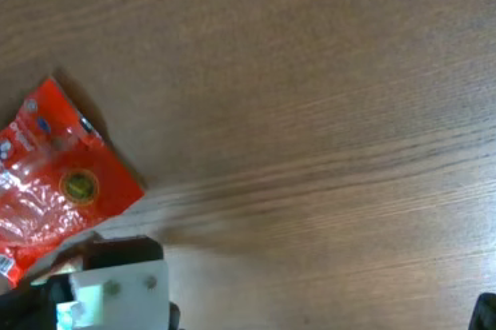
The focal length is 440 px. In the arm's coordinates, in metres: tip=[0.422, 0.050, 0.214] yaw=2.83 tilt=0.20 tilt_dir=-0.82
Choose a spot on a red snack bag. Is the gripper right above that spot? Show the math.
Red snack bag: pixel (43, 183)
Going straight down, the gripper lands at: (318, 103)
Offset right in the image ≈ -0.213 m
Offset up in the image ≈ -0.070 m
Image right, in the arm's axes = (cos(yaw), sin(yaw)) = (cos(2.83), sin(2.83)) = (-0.952, 0.307)
Image up, in the arm's axes = (-sin(yaw), cos(yaw)) = (-0.307, -0.952)
Move = offset right × image right + offset up × image up = -0.213 × (-0.952, 0.307) + (-0.070) × (-0.307, -0.952) = (0.224, 0.001) m
New position = tip + move = (0.422, 0.050) + (0.224, 0.001) = (0.646, 0.051) m
Length of the move = √(0.224² + 0.001²) = 0.224 m
Lined up (within 0.02 m)? 0.224 ≥ 0.02, so no
